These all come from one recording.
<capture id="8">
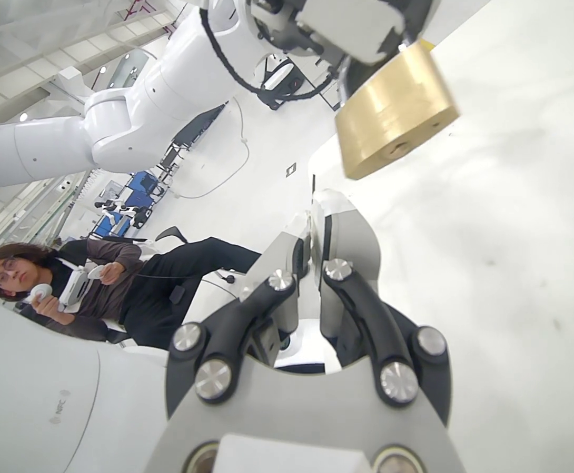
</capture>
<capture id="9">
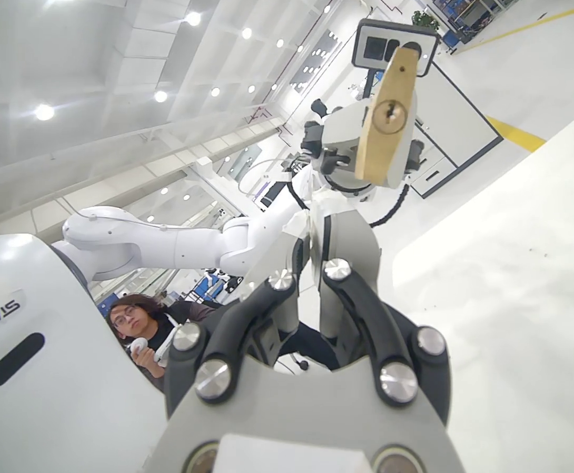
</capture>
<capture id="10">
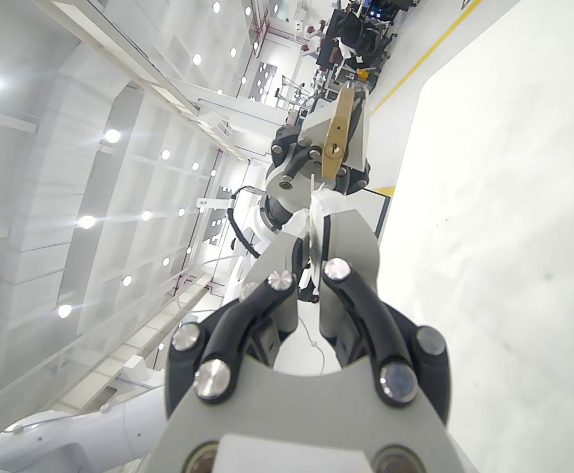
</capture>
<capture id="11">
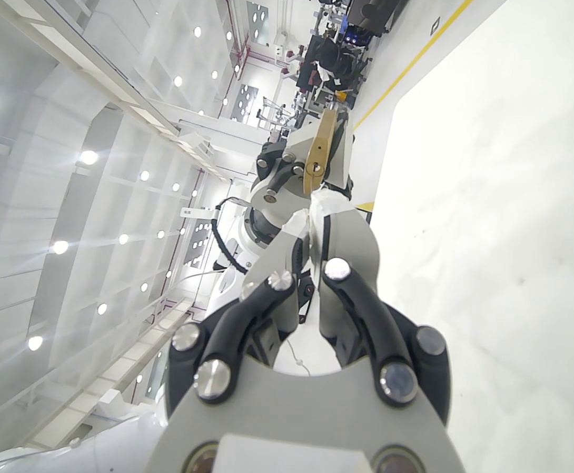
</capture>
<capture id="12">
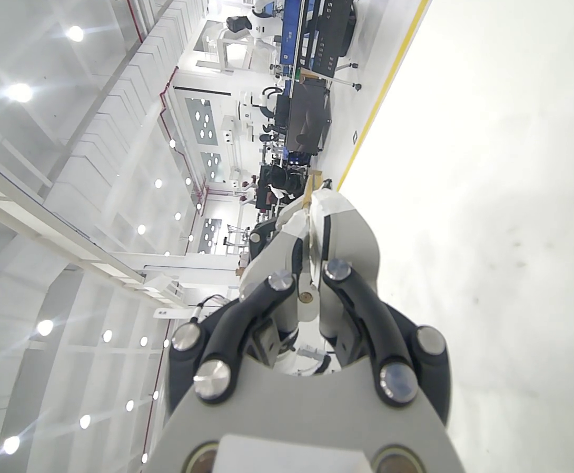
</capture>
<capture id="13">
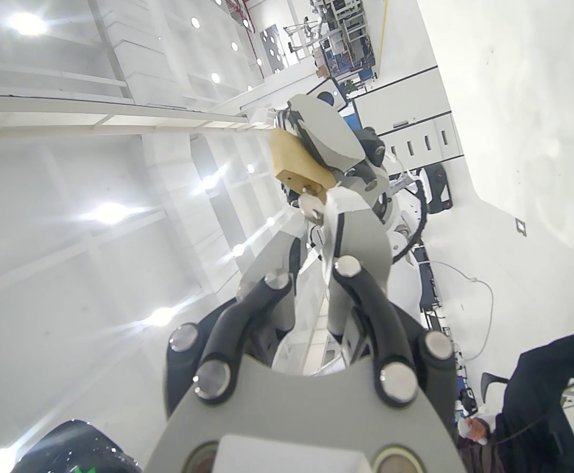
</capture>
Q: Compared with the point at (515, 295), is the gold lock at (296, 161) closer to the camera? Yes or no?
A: Yes
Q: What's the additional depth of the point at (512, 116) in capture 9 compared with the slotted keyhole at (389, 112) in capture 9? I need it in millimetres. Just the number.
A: 1778
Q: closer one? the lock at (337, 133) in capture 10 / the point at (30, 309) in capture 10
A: lock at (337, 133) in capture 10
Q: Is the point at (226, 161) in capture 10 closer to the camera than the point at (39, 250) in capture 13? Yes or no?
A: No
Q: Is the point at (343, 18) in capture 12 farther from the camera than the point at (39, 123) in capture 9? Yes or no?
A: No
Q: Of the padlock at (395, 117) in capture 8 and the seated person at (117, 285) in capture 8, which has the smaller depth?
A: padlock
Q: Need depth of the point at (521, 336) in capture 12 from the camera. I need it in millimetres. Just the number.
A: 213
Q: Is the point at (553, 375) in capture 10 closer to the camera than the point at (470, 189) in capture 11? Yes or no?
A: Yes
